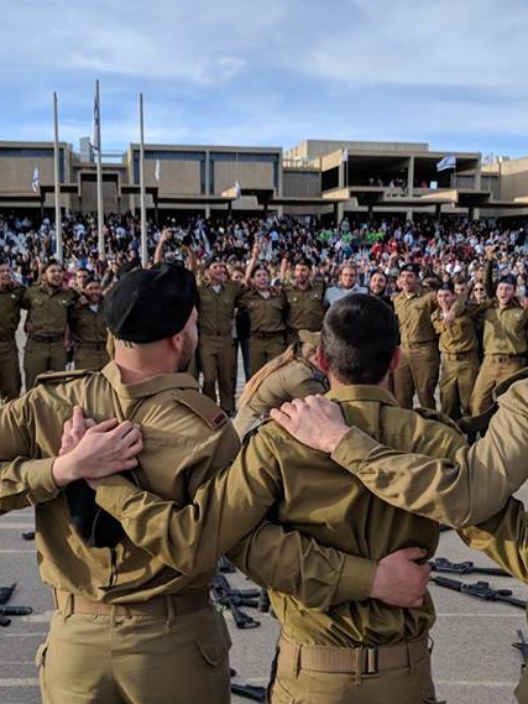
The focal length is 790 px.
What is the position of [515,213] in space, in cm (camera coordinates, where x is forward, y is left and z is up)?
(6109, -1911, 1046)

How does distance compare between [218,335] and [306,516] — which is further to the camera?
[218,335]

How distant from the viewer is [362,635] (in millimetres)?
2041

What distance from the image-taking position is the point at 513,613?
15.6ft

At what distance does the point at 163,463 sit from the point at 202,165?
55.2 m

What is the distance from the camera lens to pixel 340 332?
2194 mm

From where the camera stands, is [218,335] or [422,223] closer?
[218,335]

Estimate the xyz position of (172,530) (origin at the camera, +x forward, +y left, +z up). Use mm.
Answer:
(1970, 231, -450)

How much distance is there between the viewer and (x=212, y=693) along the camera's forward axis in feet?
7.04

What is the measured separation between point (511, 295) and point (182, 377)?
28.2 ft

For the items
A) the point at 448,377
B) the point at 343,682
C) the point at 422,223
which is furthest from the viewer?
the point at 422,223

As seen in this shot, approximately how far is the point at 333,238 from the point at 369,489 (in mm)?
46046

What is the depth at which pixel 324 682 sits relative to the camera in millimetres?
2024

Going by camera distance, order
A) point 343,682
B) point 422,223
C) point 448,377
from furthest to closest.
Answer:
point 422,223 > point 448,377 > point 343,682

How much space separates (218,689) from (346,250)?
138 feet

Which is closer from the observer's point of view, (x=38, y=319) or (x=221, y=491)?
(x=221, y=491)

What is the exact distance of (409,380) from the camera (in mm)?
11370

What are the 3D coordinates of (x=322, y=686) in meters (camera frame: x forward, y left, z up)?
(2.02, -0.15, -0.88)

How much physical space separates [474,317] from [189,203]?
45110 mm

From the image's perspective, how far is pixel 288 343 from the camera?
11572mm

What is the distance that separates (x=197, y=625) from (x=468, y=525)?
0.81 meters

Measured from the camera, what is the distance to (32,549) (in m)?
5.96

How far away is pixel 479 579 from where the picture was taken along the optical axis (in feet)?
17.3
